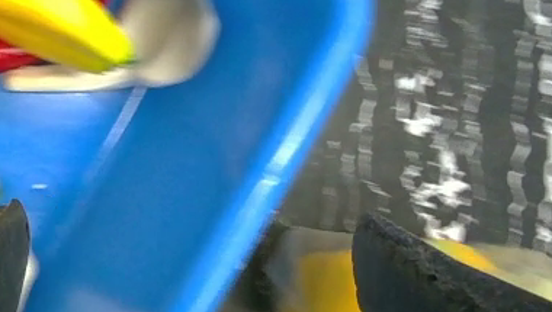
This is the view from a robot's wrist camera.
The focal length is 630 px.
| the surface at (298, 185) to the surface at (44, 202) dist | 6.1 inches |
| dist the surface at (388, 260) to the surface at (517, 212) | 15.1 inches |
| the surface at (44, 202) or the surface at (186, 222) nearer camera | the surface at (186, 222) |
| the surface at (517, 212) observed depth | 18.8 inches |
